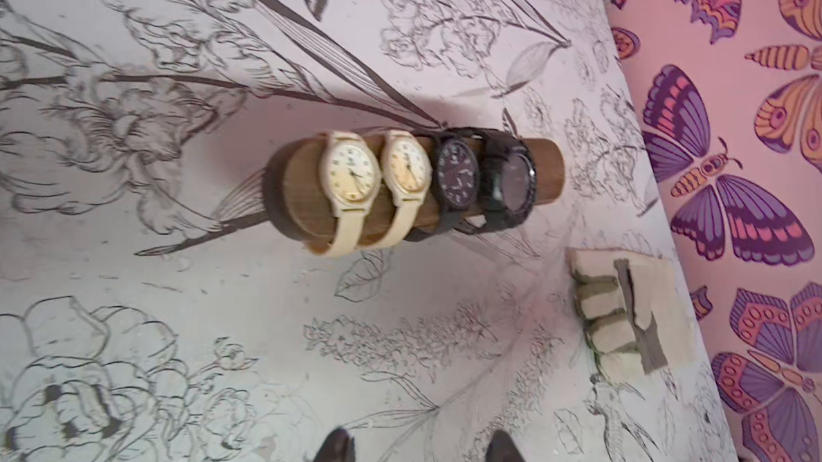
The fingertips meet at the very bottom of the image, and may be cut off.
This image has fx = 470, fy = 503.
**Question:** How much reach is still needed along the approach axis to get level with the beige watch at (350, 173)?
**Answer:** The fingertips would draw even with the beige watch at (350, 173) after a forward move of 14.6 centimeters.

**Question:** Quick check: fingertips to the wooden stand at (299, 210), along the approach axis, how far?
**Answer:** The approach depth from the fingertips to the wooden stand at (299, 210) is about 12.7 centimeters.

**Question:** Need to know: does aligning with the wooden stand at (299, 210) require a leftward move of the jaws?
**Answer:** yes

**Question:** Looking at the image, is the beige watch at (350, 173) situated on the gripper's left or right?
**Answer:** Relative to the end effector, the beige watch at (350, 173) falls on the left.

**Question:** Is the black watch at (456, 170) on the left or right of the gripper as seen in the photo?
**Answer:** To center on the black watch at (456, 170), the arm must translate right.

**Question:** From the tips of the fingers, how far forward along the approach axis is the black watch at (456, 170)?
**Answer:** Only counting the approach direction, the black watch at (456, 170) is forward of the fingertip plane by 19.5 centimeters.

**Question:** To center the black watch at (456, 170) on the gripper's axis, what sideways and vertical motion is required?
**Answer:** In the end effector's frame, pointing the fingers straight at the black watch at (456, 170) calls for a shift of 2.0 centimeters right and 2.8 centimeters down.

